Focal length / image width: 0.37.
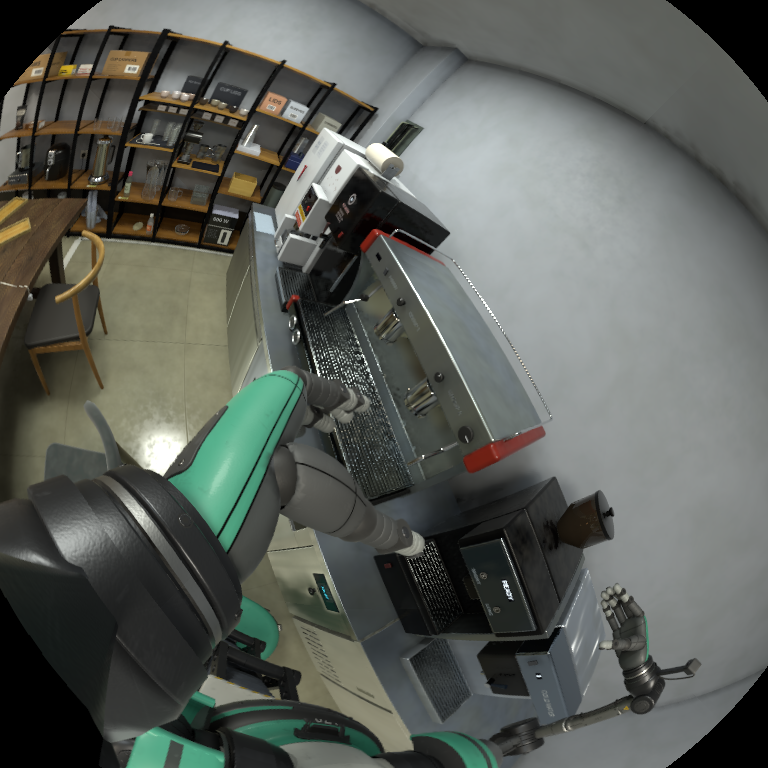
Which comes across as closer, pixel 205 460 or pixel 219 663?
pixel 205 460

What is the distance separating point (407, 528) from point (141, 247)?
9.716 feet

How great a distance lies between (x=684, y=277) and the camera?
58.4 cm

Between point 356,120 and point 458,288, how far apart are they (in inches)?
89.63

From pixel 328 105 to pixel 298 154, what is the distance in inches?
23.61

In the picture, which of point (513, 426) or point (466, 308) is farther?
point (466, 308)

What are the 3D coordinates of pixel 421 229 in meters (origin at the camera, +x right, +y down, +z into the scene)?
(0.161, -0.661, 1.102)

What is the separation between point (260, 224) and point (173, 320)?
0.93 m

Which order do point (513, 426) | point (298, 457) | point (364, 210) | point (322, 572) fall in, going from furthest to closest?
1. point (364, 210)
2. point (322, 572)
3. point (513, 426)
4. point (298, 457)

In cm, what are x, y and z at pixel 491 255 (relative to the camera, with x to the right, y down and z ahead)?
(51.9, -62.0, 122.6)

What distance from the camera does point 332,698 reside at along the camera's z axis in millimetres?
914

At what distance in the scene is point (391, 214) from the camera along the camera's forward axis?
0.99 m

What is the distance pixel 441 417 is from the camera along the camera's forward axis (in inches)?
34.79

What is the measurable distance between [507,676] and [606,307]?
4.304ft

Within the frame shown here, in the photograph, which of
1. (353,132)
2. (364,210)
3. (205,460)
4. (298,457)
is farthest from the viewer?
(353,132)

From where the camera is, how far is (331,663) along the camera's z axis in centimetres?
81.6

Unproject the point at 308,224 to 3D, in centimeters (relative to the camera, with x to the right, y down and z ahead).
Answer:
(-38.2, -80.8, 126.7)

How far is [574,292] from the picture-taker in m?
0.95

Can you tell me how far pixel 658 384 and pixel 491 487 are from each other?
86.1cm

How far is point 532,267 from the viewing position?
107.8 centimetres

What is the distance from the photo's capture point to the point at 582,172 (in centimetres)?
82.4

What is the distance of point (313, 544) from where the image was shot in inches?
32.30
